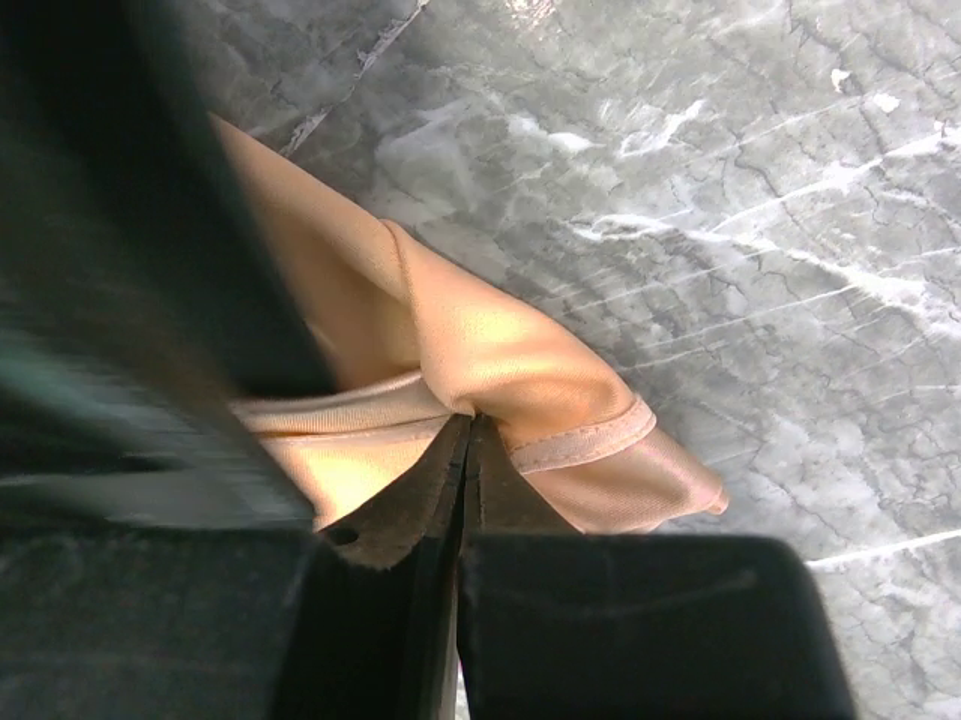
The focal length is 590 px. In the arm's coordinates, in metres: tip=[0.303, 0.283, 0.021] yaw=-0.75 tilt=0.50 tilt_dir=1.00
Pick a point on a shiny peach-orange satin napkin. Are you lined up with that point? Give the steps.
Shiny peach-orange satin napkin: at (425, 344)
Spot straight below the gripper: (475, 413)
Gap right in the image ≈ -0.008 m
Gap up in the image ≈ 0.026 m
Image right, in the arm's axes = (cos(yaw), sin(yaw)) = (cos(-0.75), sin(-0.75)) = (0.732, -0.682)
Image up, in the arm's axes = (-sin(yaw), cos(yaw)) = (0.682, 0.732)
Move = gap right × image right + gap up × image up = -0.008 × (0.732, -0.682) + 0.026 × (0.682, 0.732) = (0.012, 0.024) m
Target = tip + move = (0.303, 0.283) + (0.012, 0.024) = (0.315, 0.307) m
Distance to move = √(0.012² + 0.024²) = 0.027 m
Lined up (within 0.02 m)? 0.027 ≥ 0.02, so no
